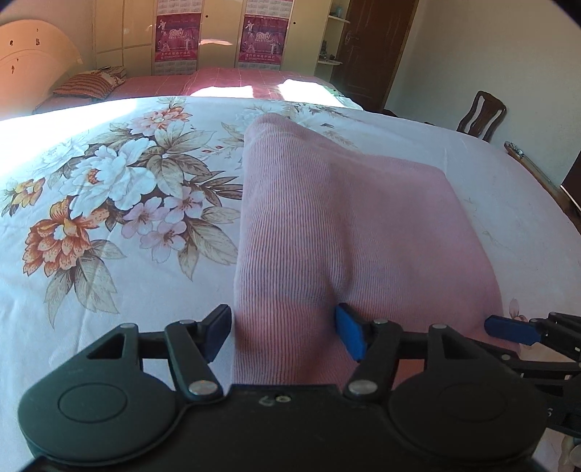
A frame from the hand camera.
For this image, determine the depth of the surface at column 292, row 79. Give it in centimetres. 155.7 centimetres
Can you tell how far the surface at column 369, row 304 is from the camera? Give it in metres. 0.147 metres
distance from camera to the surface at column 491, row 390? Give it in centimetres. 4.7 centimetres
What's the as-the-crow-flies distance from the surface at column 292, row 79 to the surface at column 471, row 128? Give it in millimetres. 1695 millimetres
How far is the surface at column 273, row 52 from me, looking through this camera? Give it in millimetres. 1973 millimetres
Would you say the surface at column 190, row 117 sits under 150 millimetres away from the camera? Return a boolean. false
